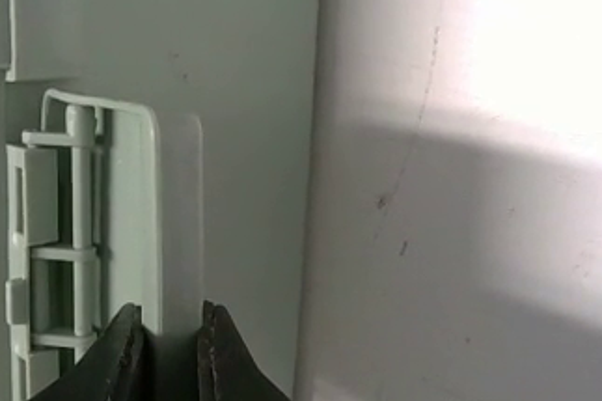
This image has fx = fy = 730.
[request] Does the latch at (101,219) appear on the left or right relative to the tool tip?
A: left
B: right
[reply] A
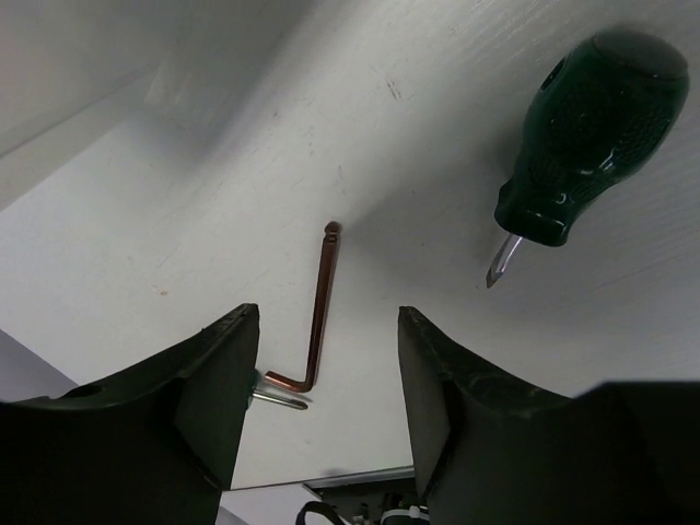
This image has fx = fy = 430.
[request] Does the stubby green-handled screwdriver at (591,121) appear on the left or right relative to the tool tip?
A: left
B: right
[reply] B
